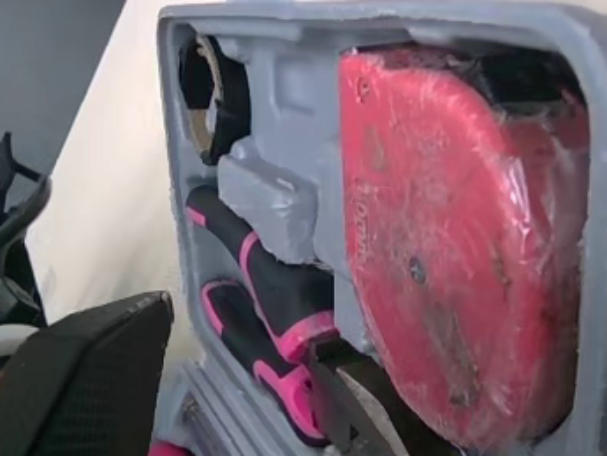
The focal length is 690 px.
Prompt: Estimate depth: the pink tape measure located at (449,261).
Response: It's about 92 millimetres away.

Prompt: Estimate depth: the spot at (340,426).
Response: It's about 149 millimetres away.

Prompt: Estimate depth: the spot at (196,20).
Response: It's about 167 millimetres away.

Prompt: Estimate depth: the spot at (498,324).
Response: It's about 85 millimetres away.

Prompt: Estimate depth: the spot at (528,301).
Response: It's about 80 millimetres away.

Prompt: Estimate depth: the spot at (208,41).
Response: It's about 168 millimetres away.

